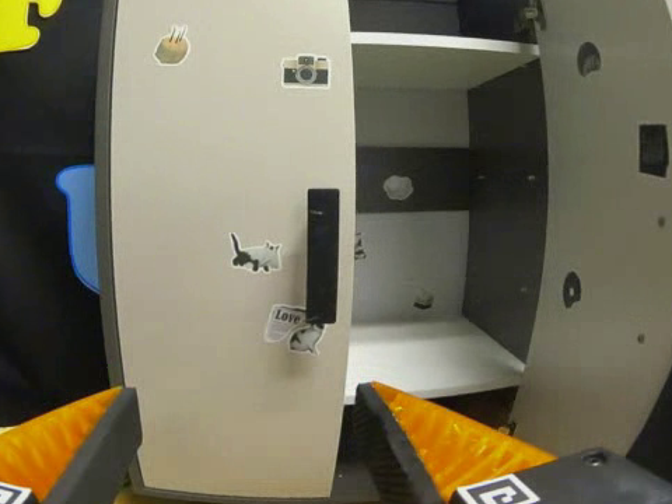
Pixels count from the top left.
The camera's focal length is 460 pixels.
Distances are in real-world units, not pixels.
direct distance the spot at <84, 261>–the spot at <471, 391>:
74.2 centimeters.
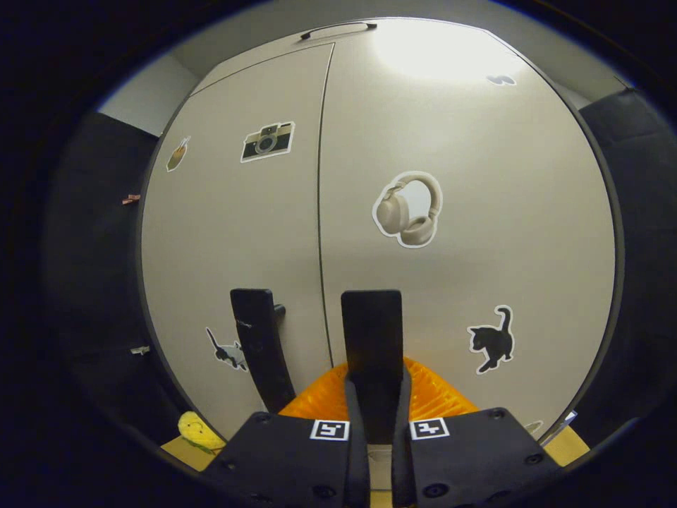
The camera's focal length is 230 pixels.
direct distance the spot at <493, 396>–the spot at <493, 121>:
25.5 centimeters.
